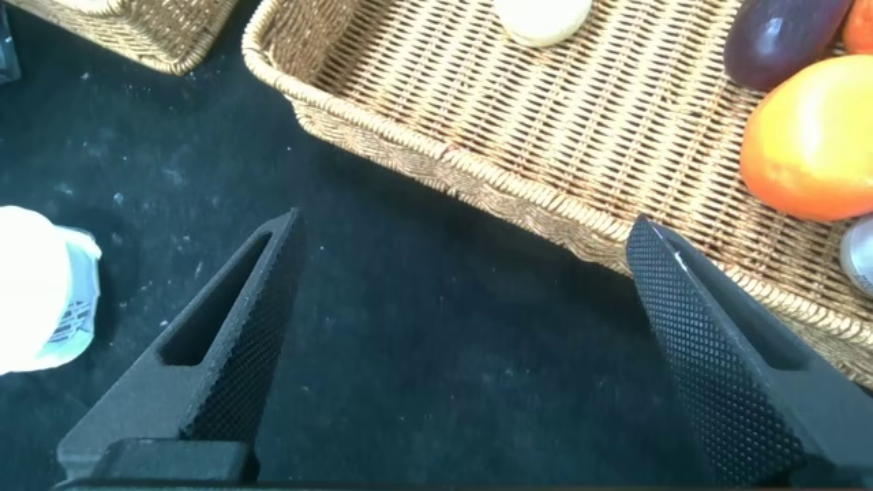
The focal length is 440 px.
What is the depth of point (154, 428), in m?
0.063
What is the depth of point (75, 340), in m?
0.283
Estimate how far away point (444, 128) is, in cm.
27.8
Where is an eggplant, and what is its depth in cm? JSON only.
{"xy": [783, 29], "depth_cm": 21.3}
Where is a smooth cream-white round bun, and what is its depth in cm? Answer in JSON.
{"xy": [540, 21], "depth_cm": 25.7}
